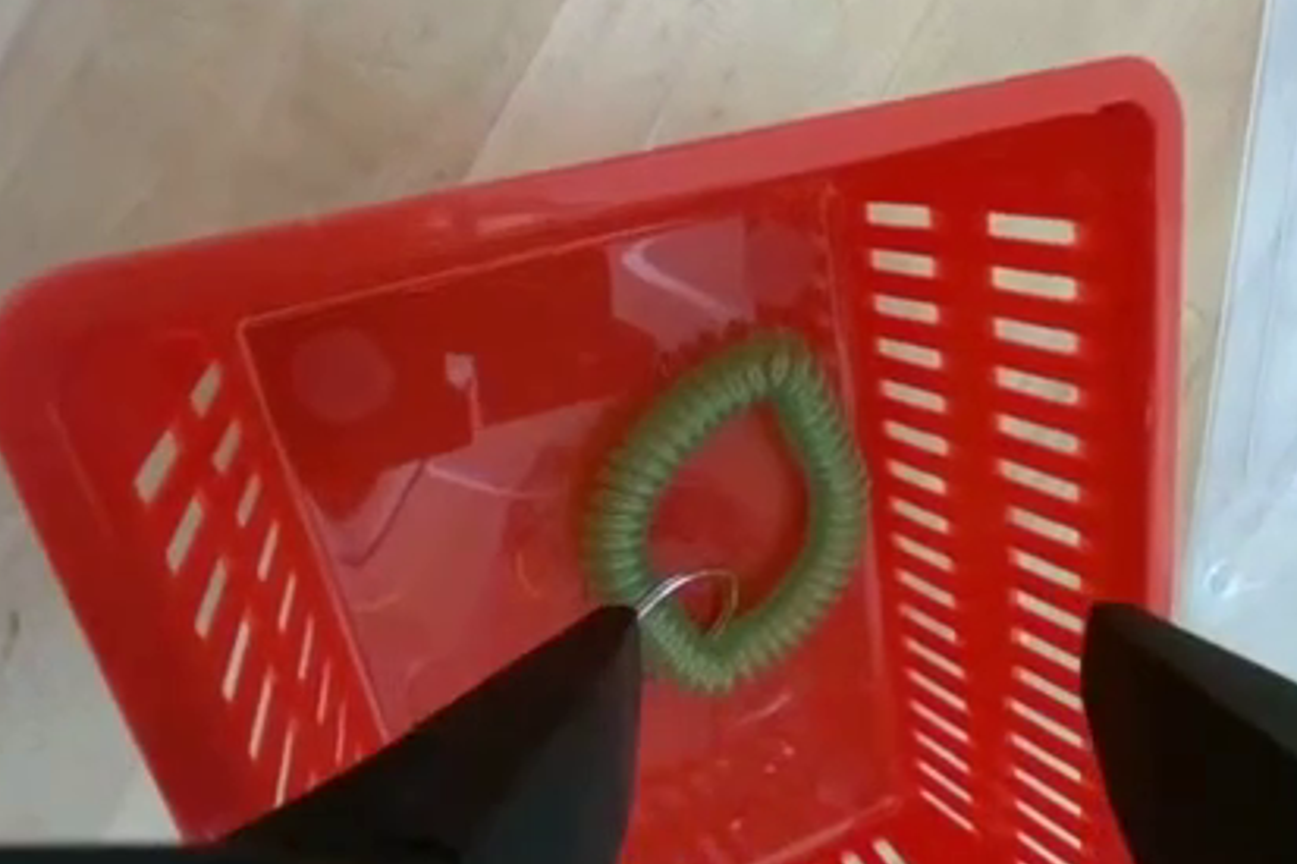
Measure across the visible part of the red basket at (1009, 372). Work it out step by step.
Physical size ≈ 11.8 cm
Edge pixels: (45, 545), (1172, 545)
Size in the image = 1172 - 45 = 1127 px
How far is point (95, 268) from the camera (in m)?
0.071
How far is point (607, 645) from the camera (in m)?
0.093
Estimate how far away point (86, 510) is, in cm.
7.7
